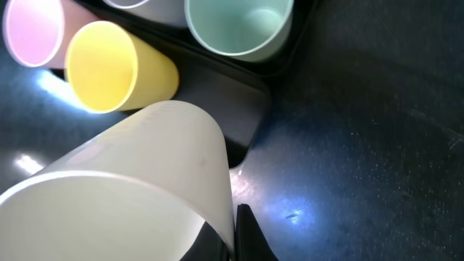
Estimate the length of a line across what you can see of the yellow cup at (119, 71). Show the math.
True span ≈ 7.2 cm
Edges: (95, 111), (140, 39)
Span in pixels = √((140 − 95)² + (111 − 39)²) = 85 px
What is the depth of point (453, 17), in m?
0.196
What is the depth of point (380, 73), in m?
0.214
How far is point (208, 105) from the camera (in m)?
0.263
